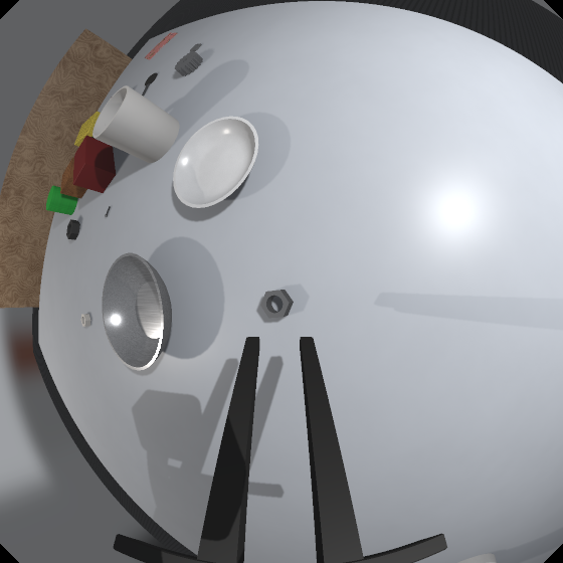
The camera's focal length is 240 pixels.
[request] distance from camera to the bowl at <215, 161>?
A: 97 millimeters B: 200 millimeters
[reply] B
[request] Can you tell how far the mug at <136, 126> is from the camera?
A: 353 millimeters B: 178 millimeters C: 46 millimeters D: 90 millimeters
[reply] B
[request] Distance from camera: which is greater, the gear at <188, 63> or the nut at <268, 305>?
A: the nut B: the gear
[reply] B
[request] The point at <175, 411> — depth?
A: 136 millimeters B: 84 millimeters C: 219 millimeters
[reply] C
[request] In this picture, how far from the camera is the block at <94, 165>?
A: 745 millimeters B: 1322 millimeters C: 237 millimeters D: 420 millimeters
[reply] C
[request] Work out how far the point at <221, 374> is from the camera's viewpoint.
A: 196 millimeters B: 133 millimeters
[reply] A
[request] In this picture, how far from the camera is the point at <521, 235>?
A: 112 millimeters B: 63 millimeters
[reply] A
